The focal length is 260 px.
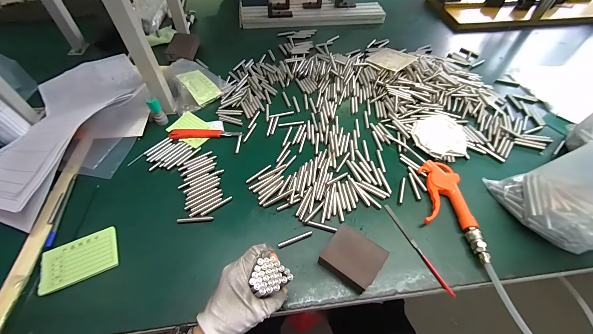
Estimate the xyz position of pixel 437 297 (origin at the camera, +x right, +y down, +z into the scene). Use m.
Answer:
(0.598, 0.553, 1.093)

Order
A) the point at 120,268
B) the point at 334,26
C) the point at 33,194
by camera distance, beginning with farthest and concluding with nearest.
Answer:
the point at 334,26 → the point at 120,268 → the point at 33,194

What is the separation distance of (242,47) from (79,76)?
1.375 ft

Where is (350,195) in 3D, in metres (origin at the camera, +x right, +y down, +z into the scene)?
(0.095, 0.050, 0.455)

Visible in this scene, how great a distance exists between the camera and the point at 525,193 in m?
0.420

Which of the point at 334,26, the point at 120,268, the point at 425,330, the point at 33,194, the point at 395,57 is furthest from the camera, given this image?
the point at 425,330

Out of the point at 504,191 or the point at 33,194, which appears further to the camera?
the point at 504,191

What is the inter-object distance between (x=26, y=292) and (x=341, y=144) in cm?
55.2

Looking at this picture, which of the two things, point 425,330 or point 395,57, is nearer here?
point 395,57

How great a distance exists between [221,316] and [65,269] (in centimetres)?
26.6

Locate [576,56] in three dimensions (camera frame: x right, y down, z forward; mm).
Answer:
(1318, -522, 1217)

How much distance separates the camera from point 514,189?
44.0 cm

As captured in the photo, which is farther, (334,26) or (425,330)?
(425,330)

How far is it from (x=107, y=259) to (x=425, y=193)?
20.86 inches

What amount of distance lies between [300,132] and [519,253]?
43.6 cm

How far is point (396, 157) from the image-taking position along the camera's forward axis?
1.705 ft

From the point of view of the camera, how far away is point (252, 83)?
2.144ft

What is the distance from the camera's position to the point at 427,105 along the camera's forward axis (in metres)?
0.616

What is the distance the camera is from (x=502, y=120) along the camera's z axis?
1.932ft

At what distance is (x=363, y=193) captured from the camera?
458 millimetres

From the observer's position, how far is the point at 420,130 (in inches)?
20.86

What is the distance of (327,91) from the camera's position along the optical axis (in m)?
0.646

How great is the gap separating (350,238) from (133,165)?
1.400ft
